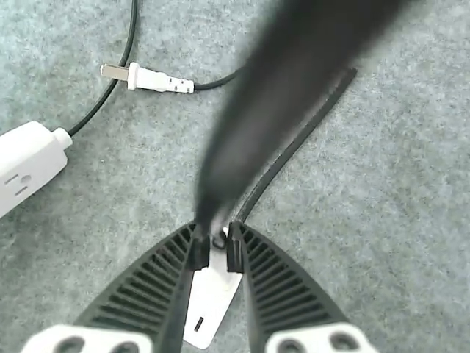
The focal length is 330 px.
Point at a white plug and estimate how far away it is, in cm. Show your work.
Location: (139, 77)
Endpoints: (102, 74), (187, 79)
Size in the image = √((187 − 102)² + (79 − 74)²) = 85 px
Actual size ≈ 5.1 cm
Distance = focal length × actual size / size in the image = 330 × 5.1 / 85 = 19.8 cm
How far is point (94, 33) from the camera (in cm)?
22.0
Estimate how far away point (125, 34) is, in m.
0.220
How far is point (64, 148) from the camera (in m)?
0.189
